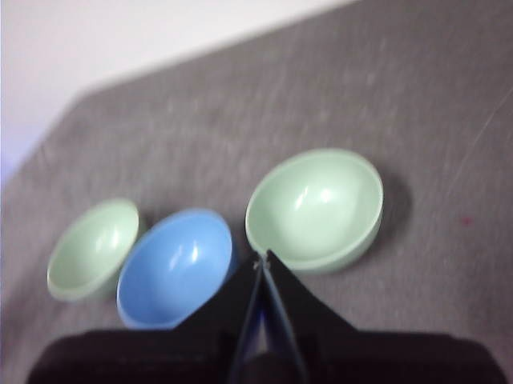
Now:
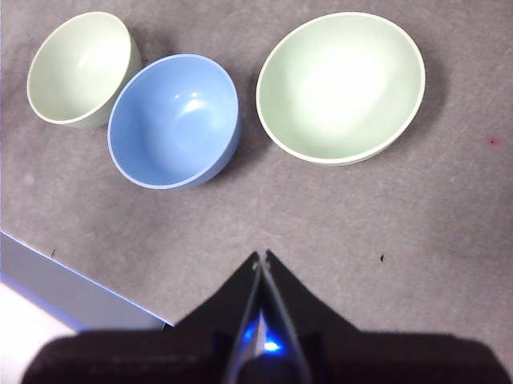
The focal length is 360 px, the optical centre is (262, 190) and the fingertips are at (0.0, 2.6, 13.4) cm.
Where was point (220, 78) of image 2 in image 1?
[216, 226]
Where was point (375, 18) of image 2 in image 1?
[331, 153]
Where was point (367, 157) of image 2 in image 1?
[354, 252]
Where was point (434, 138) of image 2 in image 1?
[414, 232]
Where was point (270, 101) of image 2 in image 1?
[258, 229]
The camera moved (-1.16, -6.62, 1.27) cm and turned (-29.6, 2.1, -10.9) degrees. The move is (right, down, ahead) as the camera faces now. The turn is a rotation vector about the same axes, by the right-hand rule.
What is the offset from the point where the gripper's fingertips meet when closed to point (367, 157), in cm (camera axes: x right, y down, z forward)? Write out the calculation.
Same point in image 1: (354, 252)
Lens distortion: small
With the camera's turn undone = (354, 252) rotated by (29.6, -2.1, 10.9) degrees = (347, 78)
Disparity in y = 78 − 157 = -79 px
Pixels from centre = 78 − 190 = -112 px
Depth = (focal length × move down − pixels from centre × move ahead) / disparity = (360 × (-6.62) − (-112) × 1.27) / (-79) = (-2383.2 − (-142.24)) / (-79) = -2240.96 / (-79) = 28.4 cm
Right of the camera = (x − centre x) × depth / focal length = (367 − 262) × 28.4 / 360 = 8.3 cm
Down from the camera = (y − centre y) × depth / focal length = (157 − 190) × 28.4 / 360 = -2.6 cm
Offset = (right, down, depth) − fingertips = (8.3, -2.6, 28.4) − (0.0, 2.6, 13.4) = (8.3, -5.2, 15.0) cm
Between the fingers? no
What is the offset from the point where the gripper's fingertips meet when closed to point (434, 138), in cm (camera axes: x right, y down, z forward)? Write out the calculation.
Same point in image 1: (414, 232)
Lens distortion: small
With the camera's turn undone = (414, 232) rotated by (29.6, -2.1, 10.9) degrees = (414, 69)
Disparity in y = 69 − 138 = -69 px
Pixels from centre = 69 − 190 = -121 px
Depth = (focal length × move down − pixels from centre × move ahead) / disparity = (360 × (-6.62) − (-121) × 1.27) / (-69) = (-2383.2 − (-153.67)) / (-69) = -2229.53 / (-69) = 32.3 cm
Right of the camera ≈ 15.2 cm
Down from the camera ≈ -4.6 cm
Offset = (right, down, depth) − fingertips = (15.2, -4.6, 32.3) − (0.0, 2.6, 13.4) = (15.2, -7.2, 18.9) cm
Between the fingers? no
